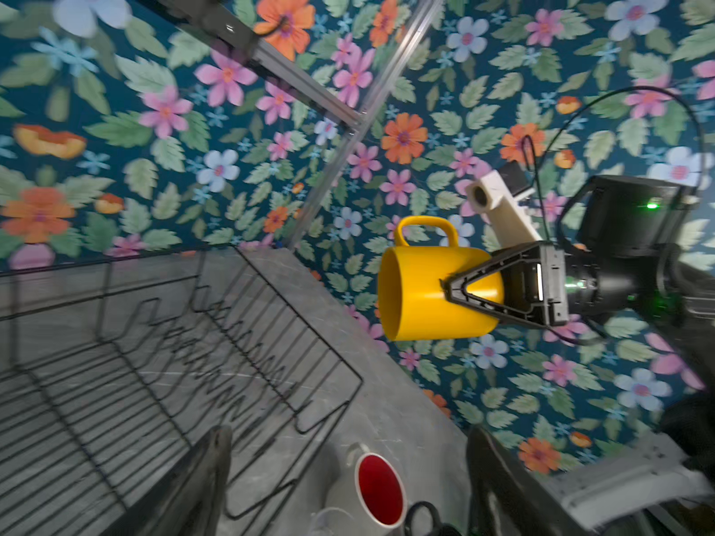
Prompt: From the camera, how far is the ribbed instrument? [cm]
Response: I can't spot any ribbed instrument.

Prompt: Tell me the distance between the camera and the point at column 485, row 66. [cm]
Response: 70.4 centimetres

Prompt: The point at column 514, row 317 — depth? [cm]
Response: 25.3 centimetres

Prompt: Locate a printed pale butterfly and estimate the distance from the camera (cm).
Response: I can't tell, because I don't see any printed pale butterfly.

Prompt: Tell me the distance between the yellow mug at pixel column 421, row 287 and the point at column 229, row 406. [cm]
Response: 35.3 centimetres

